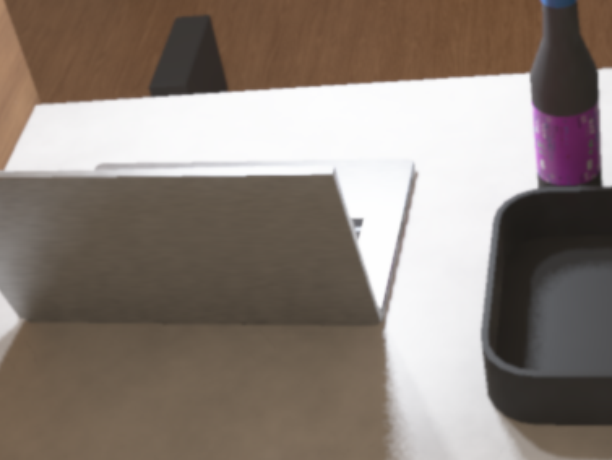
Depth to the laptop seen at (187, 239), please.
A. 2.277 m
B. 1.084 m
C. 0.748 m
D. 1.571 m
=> B
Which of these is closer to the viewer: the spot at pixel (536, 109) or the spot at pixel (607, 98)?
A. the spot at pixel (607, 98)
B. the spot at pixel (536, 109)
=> B
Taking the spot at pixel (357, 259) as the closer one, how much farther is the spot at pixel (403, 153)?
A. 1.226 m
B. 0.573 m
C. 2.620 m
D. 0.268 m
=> D
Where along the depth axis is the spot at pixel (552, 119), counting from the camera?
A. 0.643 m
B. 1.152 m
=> B
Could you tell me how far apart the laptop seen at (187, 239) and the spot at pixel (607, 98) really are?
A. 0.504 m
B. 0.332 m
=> A
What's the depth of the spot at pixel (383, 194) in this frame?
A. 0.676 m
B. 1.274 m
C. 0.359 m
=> B
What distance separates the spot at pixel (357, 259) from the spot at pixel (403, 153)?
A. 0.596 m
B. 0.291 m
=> B
